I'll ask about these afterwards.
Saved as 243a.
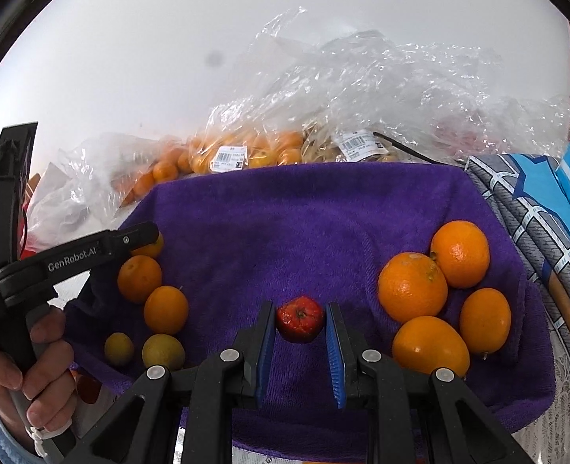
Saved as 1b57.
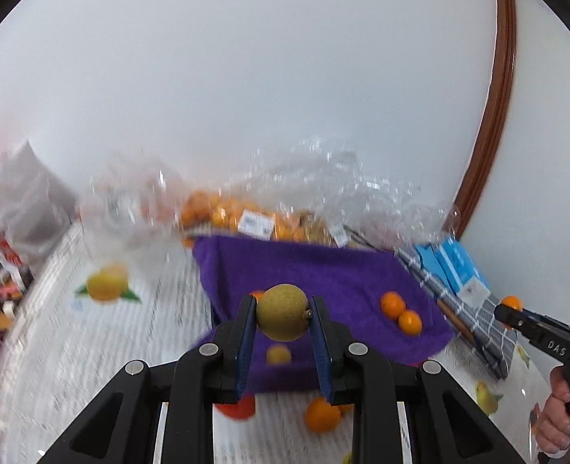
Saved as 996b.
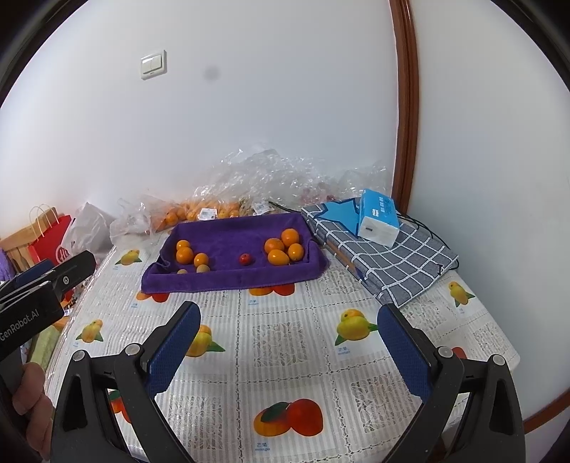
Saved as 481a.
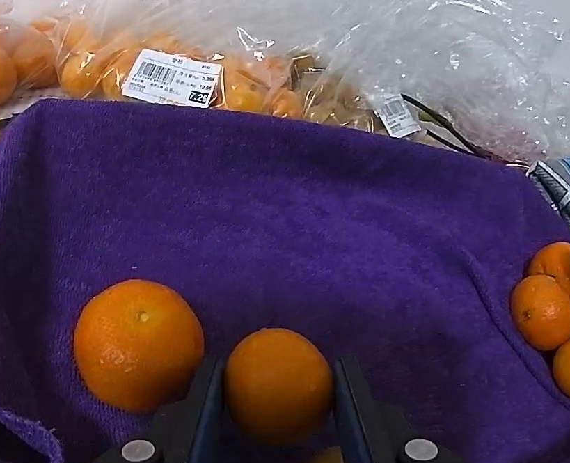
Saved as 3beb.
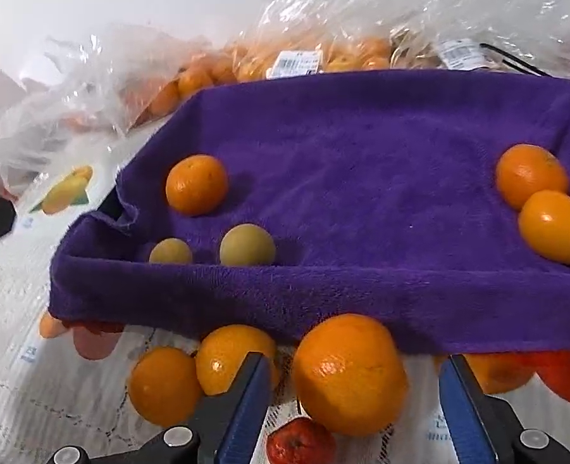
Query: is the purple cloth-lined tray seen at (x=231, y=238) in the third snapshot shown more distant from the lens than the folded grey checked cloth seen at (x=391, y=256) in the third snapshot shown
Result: yes
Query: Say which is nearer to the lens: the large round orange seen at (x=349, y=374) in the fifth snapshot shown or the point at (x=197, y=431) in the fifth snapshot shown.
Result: the point at (x=197, y=431) in the fifth snapshot shown
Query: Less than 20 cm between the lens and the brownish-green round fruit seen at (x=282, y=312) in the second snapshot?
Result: yes
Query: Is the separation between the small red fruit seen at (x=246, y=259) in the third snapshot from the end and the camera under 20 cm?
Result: no
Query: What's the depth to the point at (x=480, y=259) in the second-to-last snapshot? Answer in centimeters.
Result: approximately 23.5 cm
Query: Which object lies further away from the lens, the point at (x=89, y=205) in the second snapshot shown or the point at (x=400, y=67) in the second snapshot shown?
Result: the point at (x=400, y=67) in the second snapshot shown
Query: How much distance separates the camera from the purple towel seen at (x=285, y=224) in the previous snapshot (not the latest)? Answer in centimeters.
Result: approximately 20.9 cm
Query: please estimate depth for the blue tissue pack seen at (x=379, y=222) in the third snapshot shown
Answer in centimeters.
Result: approximately 43.5 cm
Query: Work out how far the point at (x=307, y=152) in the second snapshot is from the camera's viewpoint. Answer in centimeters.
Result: approximately 48.0 cm
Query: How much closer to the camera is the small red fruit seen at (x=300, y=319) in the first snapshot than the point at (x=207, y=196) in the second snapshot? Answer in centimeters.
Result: 32.5 cm
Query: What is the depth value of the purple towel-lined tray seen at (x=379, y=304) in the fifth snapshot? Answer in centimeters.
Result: approximately 13.8 cm
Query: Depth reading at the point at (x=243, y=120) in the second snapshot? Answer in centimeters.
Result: approximately 42.5 cm
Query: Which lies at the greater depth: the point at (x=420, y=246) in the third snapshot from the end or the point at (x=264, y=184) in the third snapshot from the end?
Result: the point at (x=264, y=184) in the third snapshot from the end
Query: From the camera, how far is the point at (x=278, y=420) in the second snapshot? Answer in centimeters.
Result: approximately 17.3 cm
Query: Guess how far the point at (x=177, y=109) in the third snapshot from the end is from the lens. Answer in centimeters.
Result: approximately 50.7 cm
